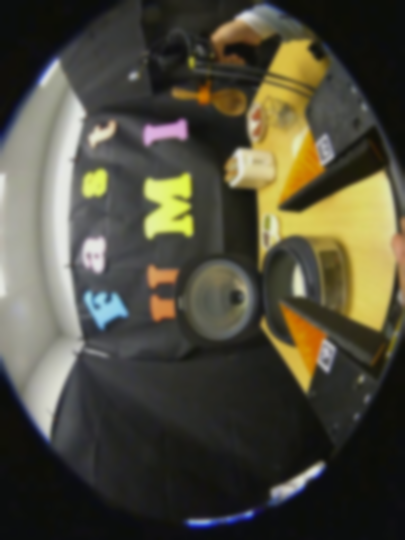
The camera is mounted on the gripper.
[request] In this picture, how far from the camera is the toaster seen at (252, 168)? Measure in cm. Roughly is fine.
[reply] 52
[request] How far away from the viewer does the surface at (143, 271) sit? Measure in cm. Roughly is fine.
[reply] 92
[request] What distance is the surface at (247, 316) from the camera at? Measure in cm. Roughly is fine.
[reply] 42
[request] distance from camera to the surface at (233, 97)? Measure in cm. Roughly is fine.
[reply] 26
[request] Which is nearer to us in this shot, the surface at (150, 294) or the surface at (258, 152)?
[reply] surface at (258, 152)
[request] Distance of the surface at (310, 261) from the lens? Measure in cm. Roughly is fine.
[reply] 23
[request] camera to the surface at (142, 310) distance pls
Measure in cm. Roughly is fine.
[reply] 95
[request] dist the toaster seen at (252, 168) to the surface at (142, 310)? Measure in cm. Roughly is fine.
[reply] 92
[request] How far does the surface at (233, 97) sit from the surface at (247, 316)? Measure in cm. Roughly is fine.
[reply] 54
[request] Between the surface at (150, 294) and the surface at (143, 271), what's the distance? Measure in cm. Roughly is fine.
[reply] 13
